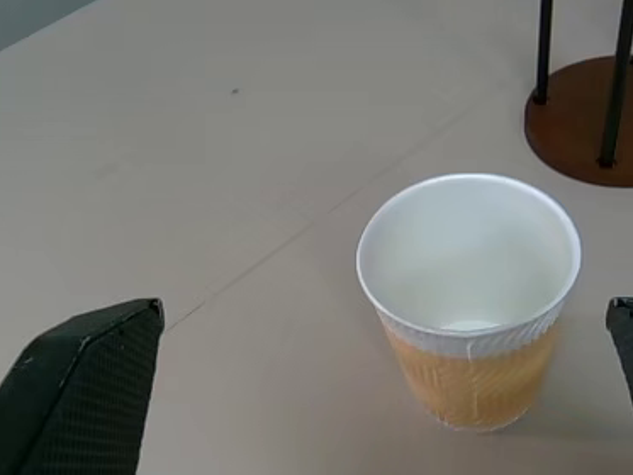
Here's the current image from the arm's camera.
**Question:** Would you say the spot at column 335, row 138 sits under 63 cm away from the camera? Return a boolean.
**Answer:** True

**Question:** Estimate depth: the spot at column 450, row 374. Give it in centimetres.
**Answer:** About 22.9 cm.

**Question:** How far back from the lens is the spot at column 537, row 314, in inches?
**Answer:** About 8.4 in.

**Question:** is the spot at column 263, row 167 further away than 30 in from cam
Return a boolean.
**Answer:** False

